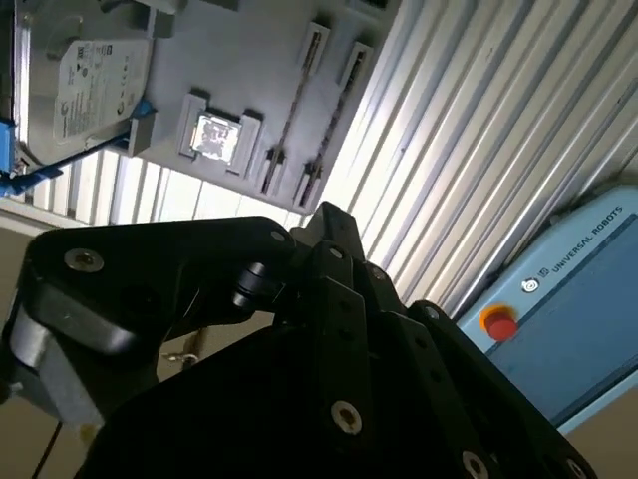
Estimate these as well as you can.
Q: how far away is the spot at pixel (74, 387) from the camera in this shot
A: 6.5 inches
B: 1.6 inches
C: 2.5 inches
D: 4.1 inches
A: C
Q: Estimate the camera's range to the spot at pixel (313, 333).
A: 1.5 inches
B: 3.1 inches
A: B
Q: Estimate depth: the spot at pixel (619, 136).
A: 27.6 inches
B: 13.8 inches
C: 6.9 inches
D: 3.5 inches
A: B
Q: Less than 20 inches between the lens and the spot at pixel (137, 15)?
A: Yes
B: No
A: A
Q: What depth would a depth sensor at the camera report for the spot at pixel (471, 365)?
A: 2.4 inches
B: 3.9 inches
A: B
